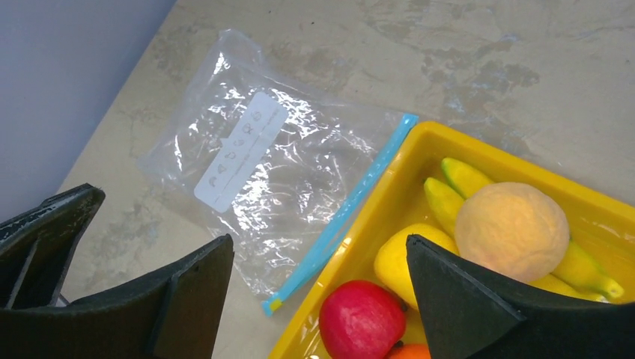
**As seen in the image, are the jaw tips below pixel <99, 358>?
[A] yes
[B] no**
B

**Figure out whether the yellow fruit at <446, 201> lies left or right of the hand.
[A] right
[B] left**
A

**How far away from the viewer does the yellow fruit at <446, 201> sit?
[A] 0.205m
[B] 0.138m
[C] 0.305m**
C

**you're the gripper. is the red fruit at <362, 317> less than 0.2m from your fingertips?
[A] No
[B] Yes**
B

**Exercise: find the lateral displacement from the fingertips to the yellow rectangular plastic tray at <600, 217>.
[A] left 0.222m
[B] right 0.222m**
B

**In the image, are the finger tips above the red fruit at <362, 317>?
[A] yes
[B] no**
A

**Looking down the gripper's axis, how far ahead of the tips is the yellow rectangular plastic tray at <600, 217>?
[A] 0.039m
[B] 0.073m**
B

